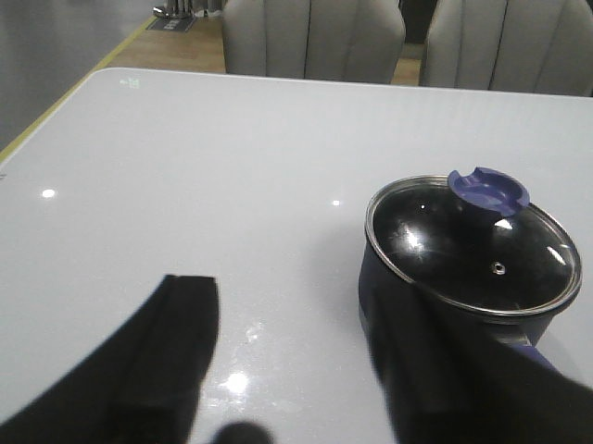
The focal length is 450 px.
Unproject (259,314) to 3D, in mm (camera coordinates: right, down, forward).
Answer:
(-34, 102, 409)

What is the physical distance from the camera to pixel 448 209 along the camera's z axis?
39.4cm

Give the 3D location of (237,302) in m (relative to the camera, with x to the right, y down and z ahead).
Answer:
(-0.055, 0.093, 0.420)

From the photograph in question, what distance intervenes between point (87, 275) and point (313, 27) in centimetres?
104.3

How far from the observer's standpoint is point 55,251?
45.7cm

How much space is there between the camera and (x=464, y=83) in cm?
130.2

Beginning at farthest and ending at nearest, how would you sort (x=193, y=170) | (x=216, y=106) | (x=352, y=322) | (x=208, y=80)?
(x=208, y=80), (x=216, y=106), (x=193, y=170), (x=352, y=322)

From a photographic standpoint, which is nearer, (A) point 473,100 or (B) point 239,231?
(B) point 239,231

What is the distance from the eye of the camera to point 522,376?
0.078 m

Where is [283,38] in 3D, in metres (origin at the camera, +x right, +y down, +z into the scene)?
(-0.040, -0.456, 1.272)

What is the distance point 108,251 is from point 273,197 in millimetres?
195

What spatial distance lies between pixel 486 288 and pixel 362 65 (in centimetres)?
103.1

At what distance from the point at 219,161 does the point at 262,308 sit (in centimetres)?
26.2

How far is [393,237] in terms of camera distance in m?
0.371

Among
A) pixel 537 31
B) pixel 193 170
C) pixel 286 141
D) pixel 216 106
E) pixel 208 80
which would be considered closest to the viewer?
pixel 193 170

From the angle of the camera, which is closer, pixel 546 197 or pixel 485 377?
pixel 485 377

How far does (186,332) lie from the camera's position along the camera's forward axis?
9.2cm

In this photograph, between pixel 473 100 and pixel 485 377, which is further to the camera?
pixel 473 100

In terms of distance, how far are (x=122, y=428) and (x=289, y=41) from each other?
130.1cm

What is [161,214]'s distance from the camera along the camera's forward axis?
515 mm

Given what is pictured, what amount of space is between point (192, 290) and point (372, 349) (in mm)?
44

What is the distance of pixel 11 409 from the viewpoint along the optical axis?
0.326 meters

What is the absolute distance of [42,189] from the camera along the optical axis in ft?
1.762
